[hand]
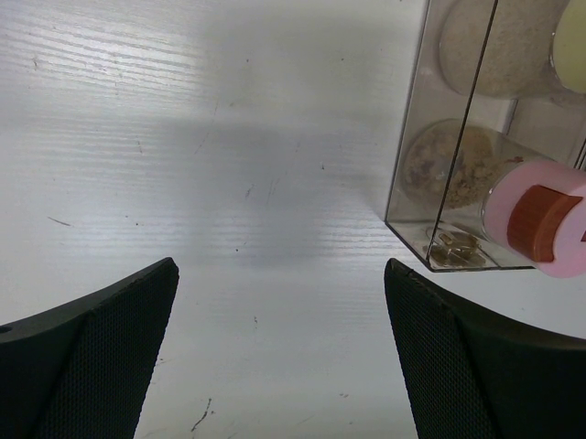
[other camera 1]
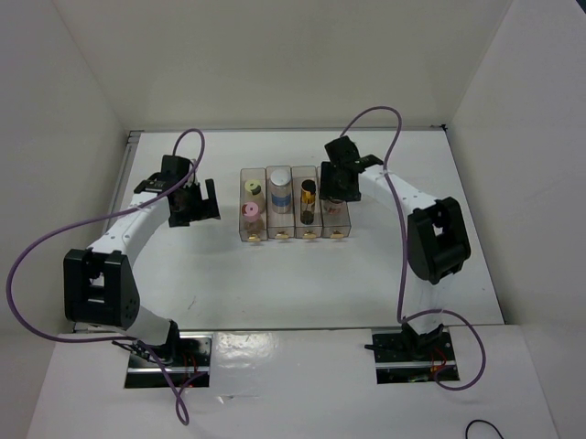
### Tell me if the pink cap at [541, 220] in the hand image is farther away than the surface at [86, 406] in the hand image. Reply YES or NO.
YES.

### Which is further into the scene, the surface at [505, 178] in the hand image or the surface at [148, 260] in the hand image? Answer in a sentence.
Comparing how far the surface at [505, 178] in the hand image and the surface at [148, 260] in the hand image are from the camera, the farther is the surface at [148, 260] in the hand image.

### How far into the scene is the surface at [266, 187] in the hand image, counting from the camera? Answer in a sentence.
Seen from the camera, the surface at [266, 187] in the hand image lies at a depth of 9.1 inches.

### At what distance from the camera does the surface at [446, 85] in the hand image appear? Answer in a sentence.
The surface at [446, 85] in the hand image is at a depth of 8.9 inches.

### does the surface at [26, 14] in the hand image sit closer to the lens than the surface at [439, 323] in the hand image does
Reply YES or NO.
NO.

